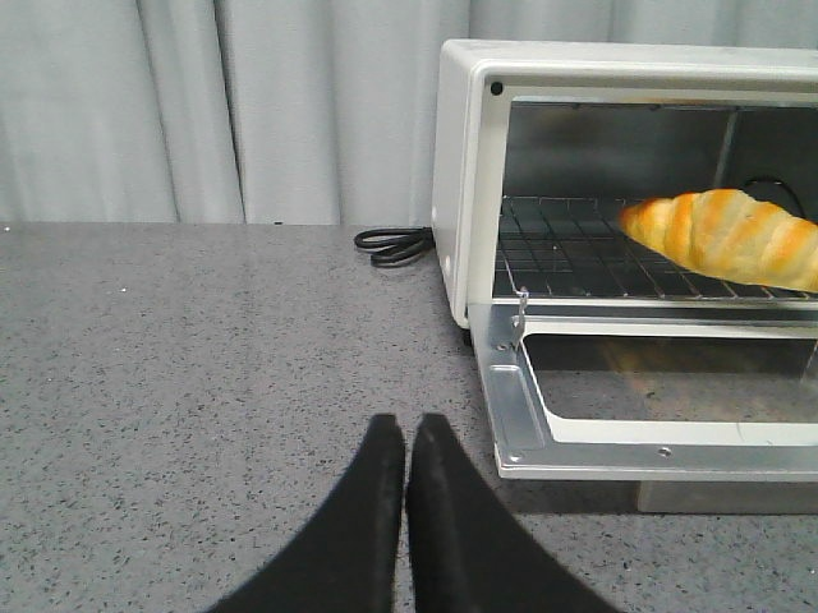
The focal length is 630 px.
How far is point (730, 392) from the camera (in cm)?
42.6
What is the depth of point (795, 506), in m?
0.324
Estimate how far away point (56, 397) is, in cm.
40.4
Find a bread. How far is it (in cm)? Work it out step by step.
Position in the image: (725, 235)
Edges: (713, 276), (733, 189)
Apparent size = √((733 - 713)² + (276 - 189)²) = 89 px
Real size ≈ 5.9 cm
Distance = focal length × real size / apparent size = 630 × 5.9 / 89 = 41.8 cm
